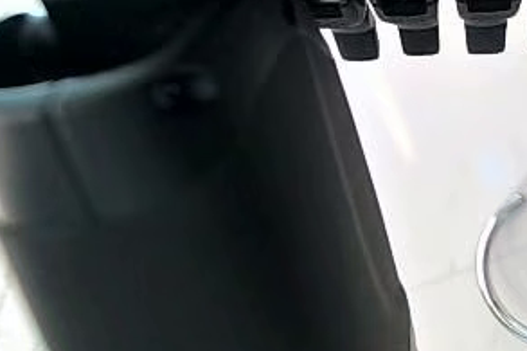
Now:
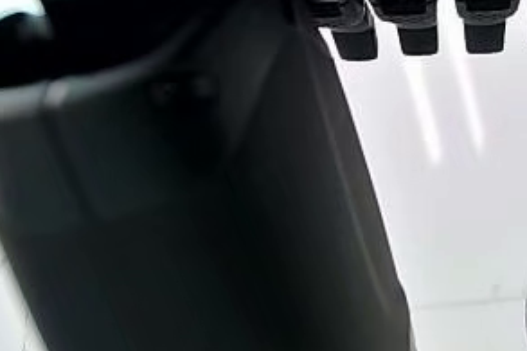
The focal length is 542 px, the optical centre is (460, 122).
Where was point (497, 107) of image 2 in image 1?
[428, 126]
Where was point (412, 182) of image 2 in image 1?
hidden
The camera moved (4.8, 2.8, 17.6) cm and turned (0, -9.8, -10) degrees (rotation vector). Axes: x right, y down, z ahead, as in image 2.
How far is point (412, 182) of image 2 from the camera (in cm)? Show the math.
Same point in image 1: hidden, so can't triangulate
Depth by eye: about 67.4 cm
